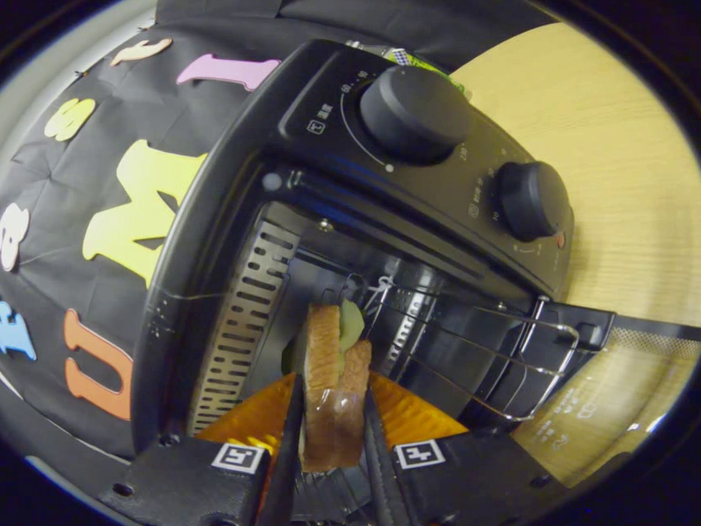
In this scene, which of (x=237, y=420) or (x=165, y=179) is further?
(x=165, y=179)

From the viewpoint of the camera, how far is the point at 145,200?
435 millimetres

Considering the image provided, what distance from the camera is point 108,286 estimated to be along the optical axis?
39.7 centimetres

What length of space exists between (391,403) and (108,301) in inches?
23.58

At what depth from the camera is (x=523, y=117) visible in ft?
0.649

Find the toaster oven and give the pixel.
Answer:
(223, 217)

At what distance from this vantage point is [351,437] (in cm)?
10.0

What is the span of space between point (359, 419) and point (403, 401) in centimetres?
2.3

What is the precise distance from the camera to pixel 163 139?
45.4 cm

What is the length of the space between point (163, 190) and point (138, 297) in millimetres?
259

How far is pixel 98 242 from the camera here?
0.405 metres

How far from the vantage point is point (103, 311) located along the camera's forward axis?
0.386 meters

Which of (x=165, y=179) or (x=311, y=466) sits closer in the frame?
(x=311, y=466)

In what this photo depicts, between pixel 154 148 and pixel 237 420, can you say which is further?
pixel 154 148

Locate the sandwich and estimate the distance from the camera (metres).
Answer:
[334, 381], 0.116 metres

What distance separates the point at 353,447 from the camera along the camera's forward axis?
0.097 metres

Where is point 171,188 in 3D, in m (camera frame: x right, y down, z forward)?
(-0.360, -0.182, 0.443)

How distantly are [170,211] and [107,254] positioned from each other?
0.197 meters

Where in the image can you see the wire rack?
[494, 357]

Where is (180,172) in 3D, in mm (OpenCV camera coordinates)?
(-346, -224, 449)
